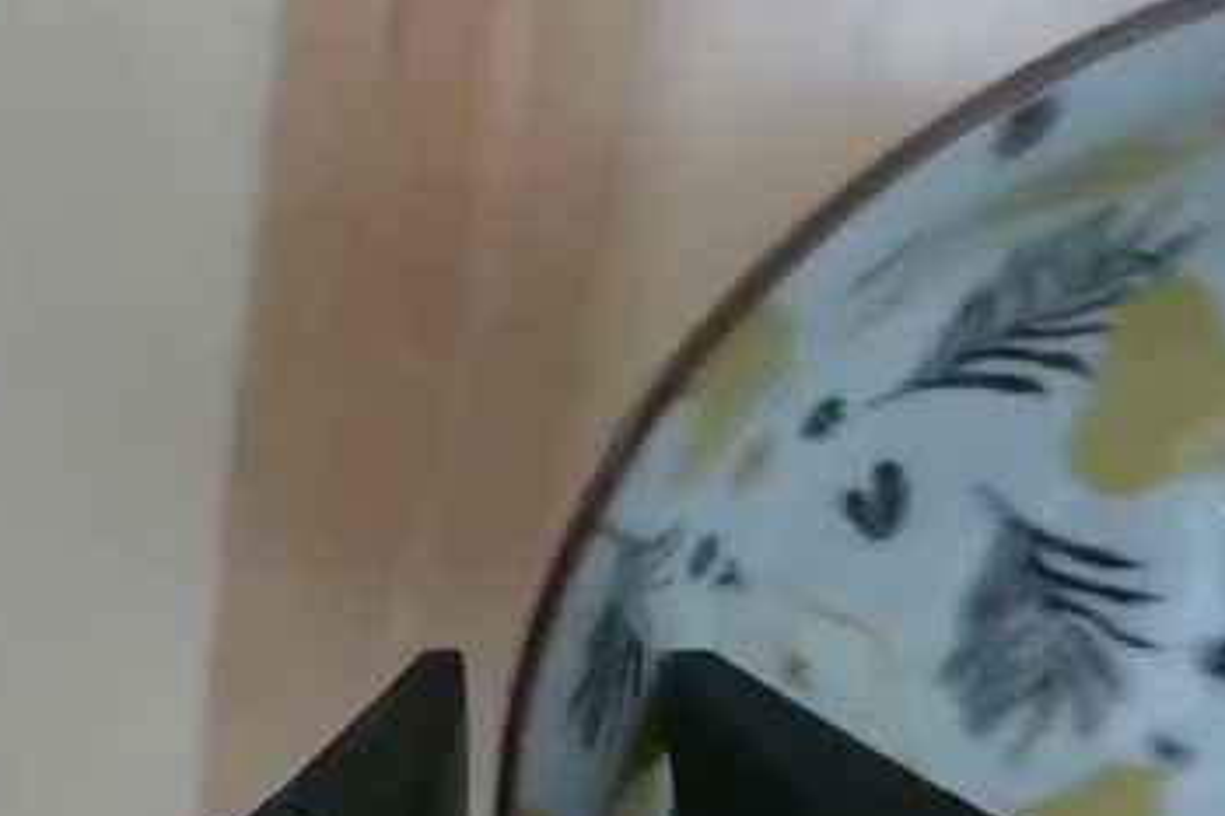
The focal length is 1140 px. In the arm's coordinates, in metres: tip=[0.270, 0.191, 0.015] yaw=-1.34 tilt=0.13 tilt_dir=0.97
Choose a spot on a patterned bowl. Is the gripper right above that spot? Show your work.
Patterned bowl: at (1090, 471)
Spot straight below the gripper: (570, 687)
Offset right in the picture ≈ 0.057 m
Offset up in the picture ≈ 0.016 m
Picture right, in the arm's axes = (cos(yaw), sin(yaw)) = (cos(-1.34), sin(-1.34)) = (0.229, -0.973)
Picture up, in the arm's axes = (-sin(yaw), cos(yaw)) = (0.973, 0.229)
Move = offset right * picture right + offset up * picture up = 0.057 * (0.229, -0.973) + 0.016 * (0.973, 0.229) = (0.029, -0.052) m
Target = tip + move = (0.270, 0.191) + (0.029, -0.052) = (0.299, 0.139) m
Distance to move = sqrt(0.029^2 + (-0.052)^2) = 0.060 m
Lined up (within 0.02 m)? 0.060 >= 0.02, so no
